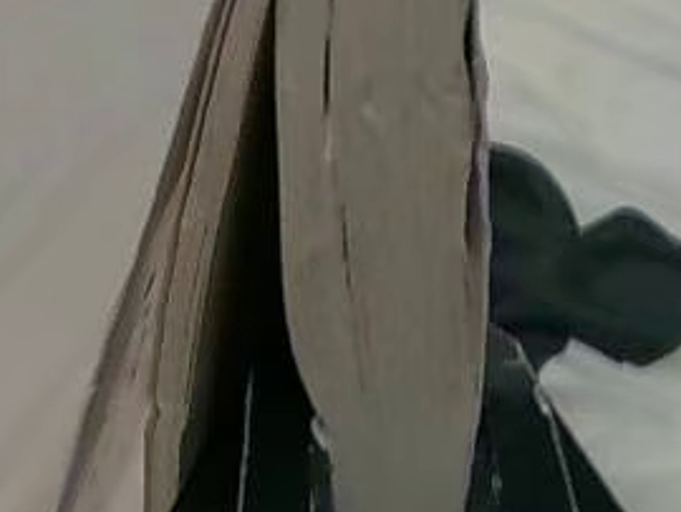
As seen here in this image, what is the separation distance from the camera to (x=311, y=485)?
74mm

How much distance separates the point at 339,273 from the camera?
7.8cm

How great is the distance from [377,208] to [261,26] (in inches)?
0.82

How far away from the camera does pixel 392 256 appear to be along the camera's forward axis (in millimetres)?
79

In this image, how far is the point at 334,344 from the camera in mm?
77

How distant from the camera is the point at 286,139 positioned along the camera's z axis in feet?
0.268

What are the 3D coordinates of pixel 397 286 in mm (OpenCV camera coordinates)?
(4, 2, 78)

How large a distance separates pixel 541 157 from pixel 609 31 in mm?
95

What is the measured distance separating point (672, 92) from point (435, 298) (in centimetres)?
34.6

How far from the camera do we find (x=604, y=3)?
452 millimetres

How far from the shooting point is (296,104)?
0.271 feet

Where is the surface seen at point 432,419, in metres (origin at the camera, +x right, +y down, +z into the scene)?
(0.007, 0.012, 0.076)

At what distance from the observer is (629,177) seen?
36.2cm

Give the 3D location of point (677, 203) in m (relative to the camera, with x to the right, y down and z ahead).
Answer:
(0.115, -0.019, 0.351)

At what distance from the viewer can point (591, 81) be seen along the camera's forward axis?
0.406 meters
